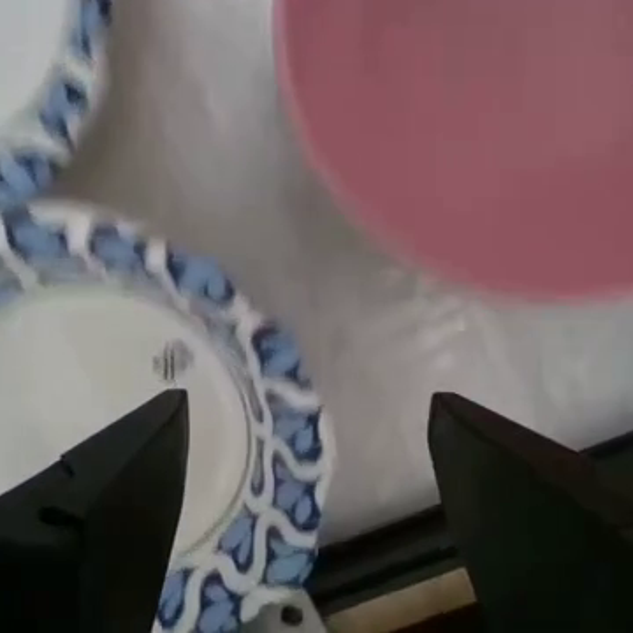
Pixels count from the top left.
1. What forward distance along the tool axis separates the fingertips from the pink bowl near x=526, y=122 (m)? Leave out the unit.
0.126
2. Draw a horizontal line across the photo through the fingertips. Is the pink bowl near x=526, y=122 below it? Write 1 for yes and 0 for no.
0
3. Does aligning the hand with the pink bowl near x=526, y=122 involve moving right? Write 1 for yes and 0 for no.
1
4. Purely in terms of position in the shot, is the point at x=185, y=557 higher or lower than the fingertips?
lower
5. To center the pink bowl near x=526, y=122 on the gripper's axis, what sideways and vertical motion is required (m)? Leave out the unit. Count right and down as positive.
0.090, -0.051
